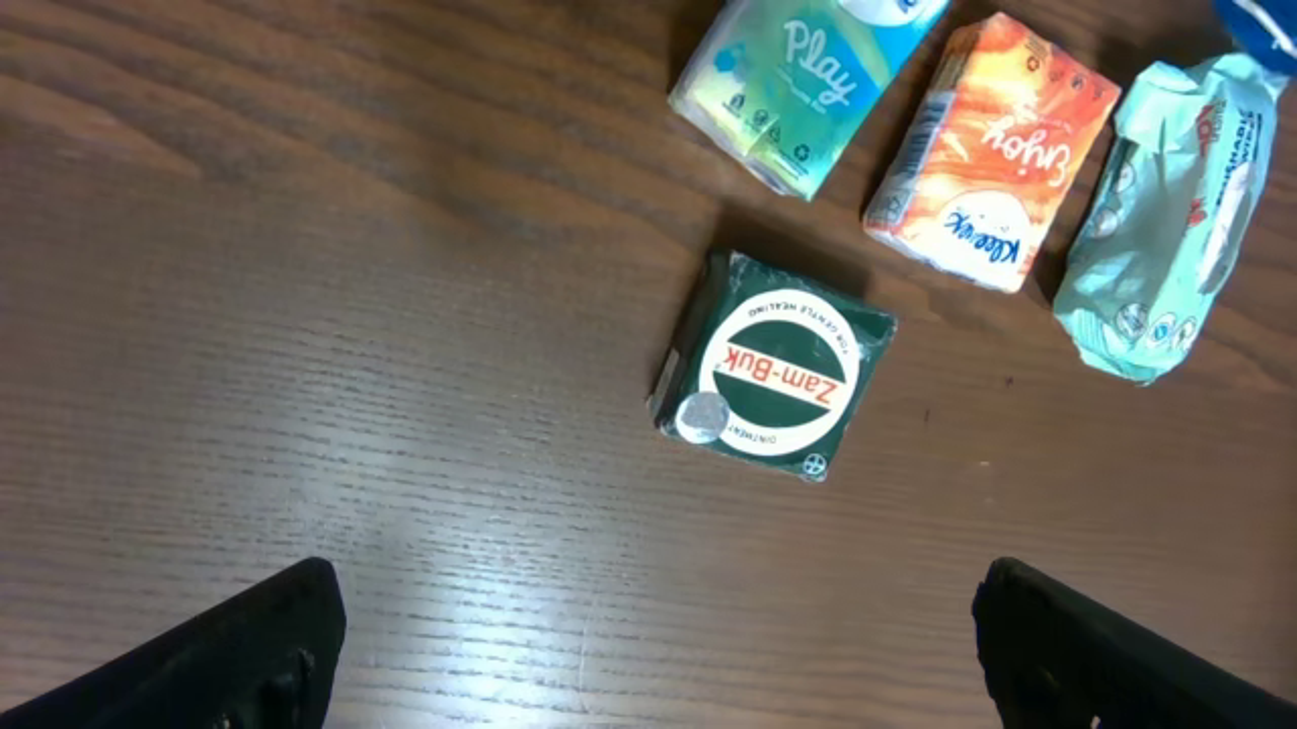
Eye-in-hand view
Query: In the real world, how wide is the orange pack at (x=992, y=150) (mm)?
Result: approximately 54 mm
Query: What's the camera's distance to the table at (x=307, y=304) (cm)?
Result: approximately 20 cm
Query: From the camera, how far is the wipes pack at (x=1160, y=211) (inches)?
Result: approximately 9 in
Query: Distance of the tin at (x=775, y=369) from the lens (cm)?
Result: approximately 21 cm
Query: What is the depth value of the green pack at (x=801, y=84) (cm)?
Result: approximately 18 cm
